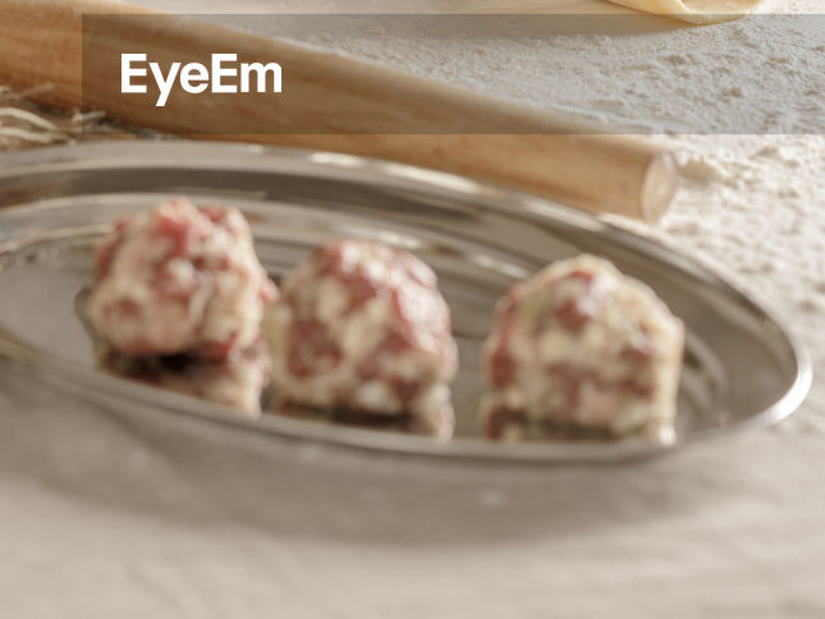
If I'm looking through this camera, how far away is the silver oval tray located at (293,206)? Measure in cm. A rough figure will do. Leave out the unit. -> 73
What's the camera depth reading for the raw meat filling portion located at (585,352)? Measure in cm. A rough figure will do. Leave out the unit. -> 62
Which is further into the scene, the spot at pixel (23,296) or the wooden rolling pin located at (110,31)? -> wooden rolling pin located at (110,31)
Calculate the distance from the silver oval tray located at (293,206) to the raw meat filling portion located at (585,352). Measure in cm. A rough figure will do. Leave out the unit. -> 14
